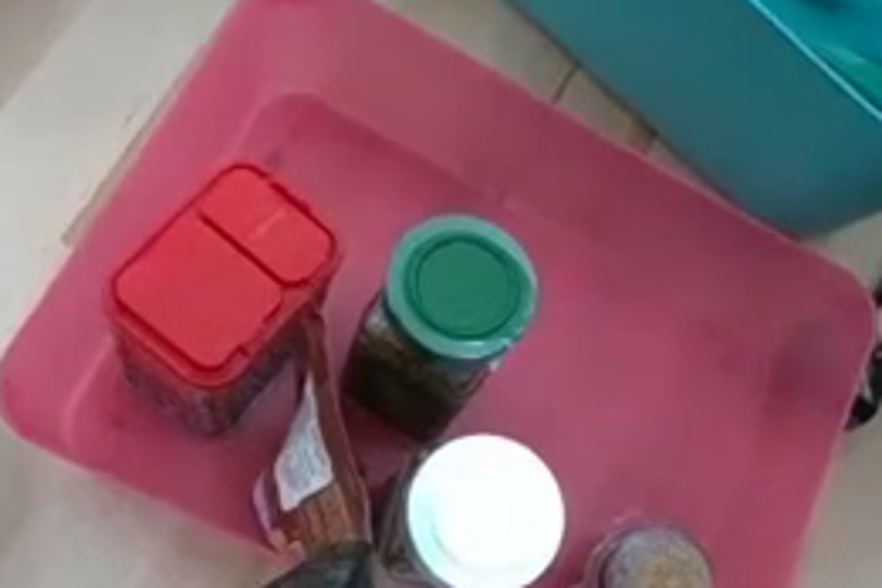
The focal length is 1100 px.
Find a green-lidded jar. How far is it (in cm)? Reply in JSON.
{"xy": [451, 312], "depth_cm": 31.3}
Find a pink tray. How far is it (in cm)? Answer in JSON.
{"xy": [677, 380], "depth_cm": 44.8}
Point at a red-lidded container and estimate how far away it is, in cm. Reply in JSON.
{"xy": [228, 278], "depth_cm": 32.3}
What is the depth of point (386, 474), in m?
0.400
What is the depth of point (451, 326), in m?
0.312
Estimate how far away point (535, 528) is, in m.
0.304
